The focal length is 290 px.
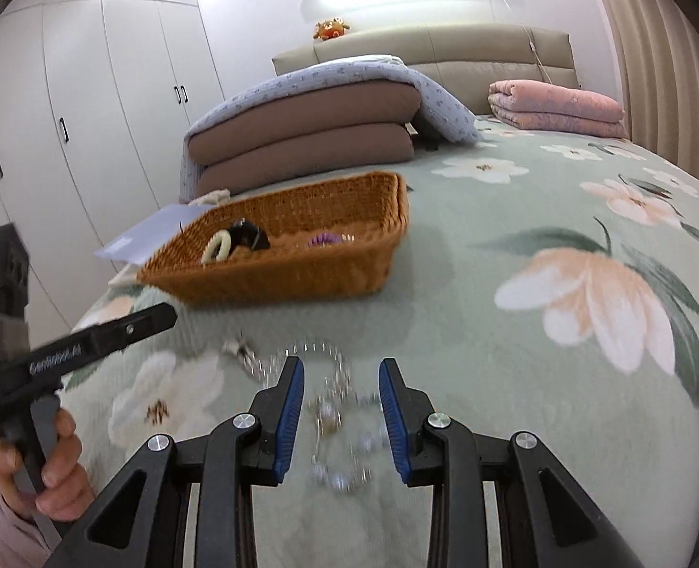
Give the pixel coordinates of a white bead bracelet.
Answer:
[216,250]

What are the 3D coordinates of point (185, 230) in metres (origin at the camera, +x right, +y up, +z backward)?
(-0.215, 0.071, -0.338)

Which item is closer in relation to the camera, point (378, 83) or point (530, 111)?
point (378, 83)

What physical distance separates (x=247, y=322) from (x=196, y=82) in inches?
79.14

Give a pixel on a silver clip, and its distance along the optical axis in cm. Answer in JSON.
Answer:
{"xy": [238, 348], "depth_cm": 22.3}

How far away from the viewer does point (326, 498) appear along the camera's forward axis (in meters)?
0.120

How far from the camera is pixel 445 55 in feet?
3.946

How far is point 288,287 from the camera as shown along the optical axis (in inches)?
9.55

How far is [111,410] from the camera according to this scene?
18.7 centimetres

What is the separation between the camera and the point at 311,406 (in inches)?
6.72

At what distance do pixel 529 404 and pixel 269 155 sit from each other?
72.9 centimetres

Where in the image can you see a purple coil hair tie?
[324,238]

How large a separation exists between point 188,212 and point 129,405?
481 mm

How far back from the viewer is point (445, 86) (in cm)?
130.5

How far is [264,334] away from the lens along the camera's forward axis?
23.5 centimetres

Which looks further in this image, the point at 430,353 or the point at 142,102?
the point at 142,102

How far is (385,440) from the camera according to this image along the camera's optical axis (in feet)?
0.466

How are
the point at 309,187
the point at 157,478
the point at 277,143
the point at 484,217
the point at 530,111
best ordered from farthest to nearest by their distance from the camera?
the point at 530,111, the point at 277,143, the point at 309,187, the point at 484,217, the point at 157,478

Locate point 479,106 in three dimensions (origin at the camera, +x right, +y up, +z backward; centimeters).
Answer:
(74.2, 100.6, -132.1)

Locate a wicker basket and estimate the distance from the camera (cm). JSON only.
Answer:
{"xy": [324, 279], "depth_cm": 23.1}

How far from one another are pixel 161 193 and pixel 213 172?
0.834m

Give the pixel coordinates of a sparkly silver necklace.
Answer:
(338, 403)
